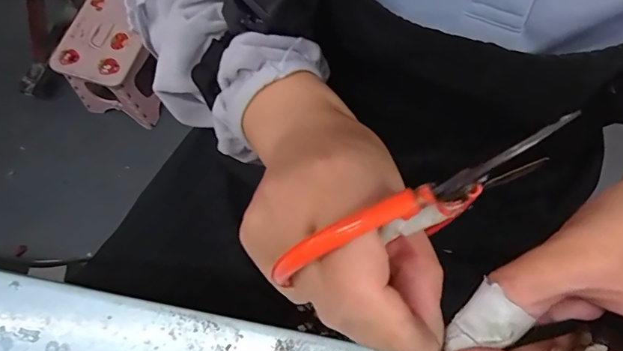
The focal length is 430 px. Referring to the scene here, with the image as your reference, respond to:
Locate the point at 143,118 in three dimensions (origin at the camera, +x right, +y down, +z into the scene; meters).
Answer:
(-0.398, -0.136, 1.028)

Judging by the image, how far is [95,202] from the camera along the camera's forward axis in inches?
40.10

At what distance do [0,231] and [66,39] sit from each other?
45.2 centimetres

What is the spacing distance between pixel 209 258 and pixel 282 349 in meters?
0.266

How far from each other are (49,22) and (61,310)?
1062mm

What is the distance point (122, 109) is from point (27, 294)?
36.05 inches

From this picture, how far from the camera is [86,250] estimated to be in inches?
39.61

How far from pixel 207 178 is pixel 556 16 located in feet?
1.088

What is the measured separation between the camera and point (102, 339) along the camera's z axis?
8.31 inches

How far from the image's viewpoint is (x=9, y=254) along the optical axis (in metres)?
0.964

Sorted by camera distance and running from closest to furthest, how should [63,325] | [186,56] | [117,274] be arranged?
1. [63,325]
2. [186,56]
3. [117,274]

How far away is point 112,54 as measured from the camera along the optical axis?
92.2cm

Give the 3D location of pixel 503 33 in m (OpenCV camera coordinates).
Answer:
(0.095, -0.070, 0.209)

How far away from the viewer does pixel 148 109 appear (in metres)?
1.033

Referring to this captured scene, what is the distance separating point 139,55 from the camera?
3.107 ft

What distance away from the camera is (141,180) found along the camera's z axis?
107.2cm

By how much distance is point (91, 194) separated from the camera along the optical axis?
1.010 metres

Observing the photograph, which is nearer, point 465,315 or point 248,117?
point 465,315

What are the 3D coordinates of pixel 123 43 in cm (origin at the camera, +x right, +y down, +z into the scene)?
(-40.1, -28.3, 92.3)

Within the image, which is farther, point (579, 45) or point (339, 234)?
point (579, 45)

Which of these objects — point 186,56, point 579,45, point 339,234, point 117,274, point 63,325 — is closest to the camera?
point 339,234

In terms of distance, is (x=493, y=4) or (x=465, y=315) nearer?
(x=465, y=315)

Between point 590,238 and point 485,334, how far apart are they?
4.7cm
